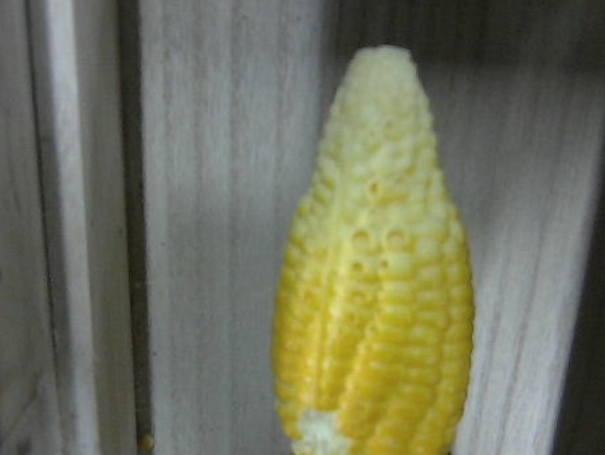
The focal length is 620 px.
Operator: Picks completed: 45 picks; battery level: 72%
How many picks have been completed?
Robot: 45 picks
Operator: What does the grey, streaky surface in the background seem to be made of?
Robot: Wood or a wood-look material
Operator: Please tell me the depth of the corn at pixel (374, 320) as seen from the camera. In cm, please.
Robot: 12 cm
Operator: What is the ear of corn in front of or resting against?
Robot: The corn is against a pale greyish surface with a wood-like grain.
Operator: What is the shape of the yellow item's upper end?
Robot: Tapered, with a blunt tip
